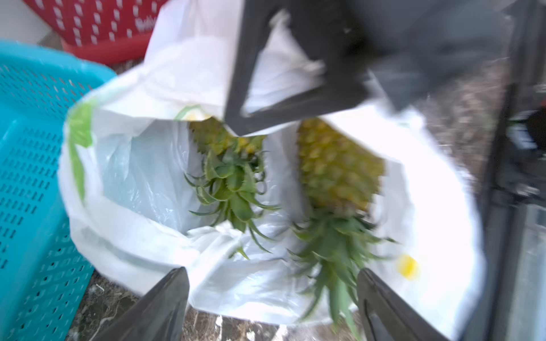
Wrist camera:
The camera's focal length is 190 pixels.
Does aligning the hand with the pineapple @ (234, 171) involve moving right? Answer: No.
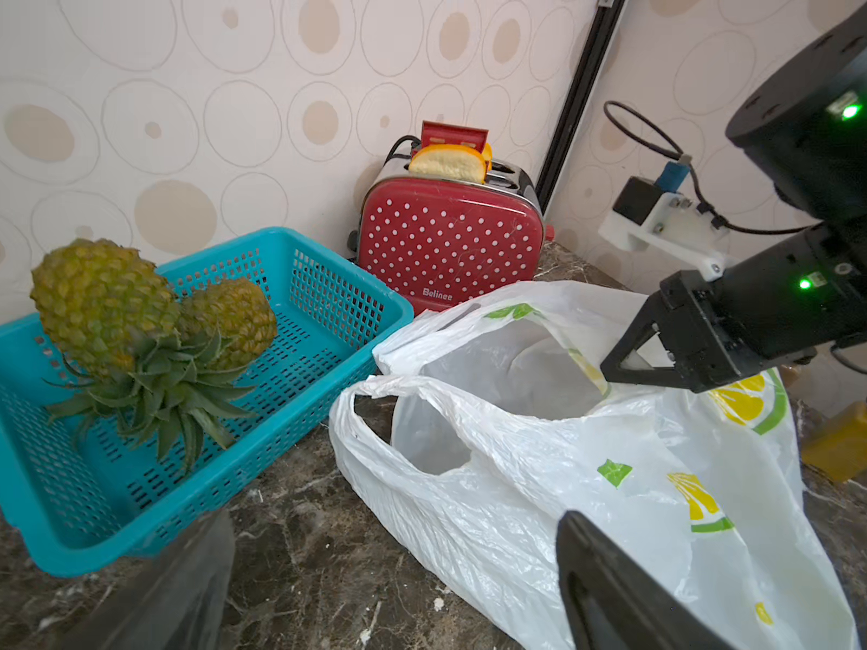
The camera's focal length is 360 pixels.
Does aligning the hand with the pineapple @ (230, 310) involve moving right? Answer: No.
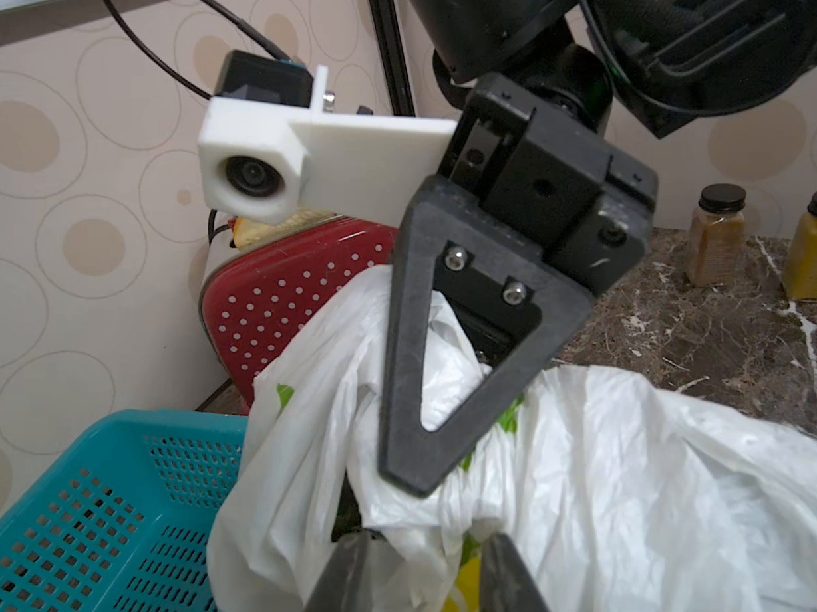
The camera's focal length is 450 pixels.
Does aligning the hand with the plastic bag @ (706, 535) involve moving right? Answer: Yes.
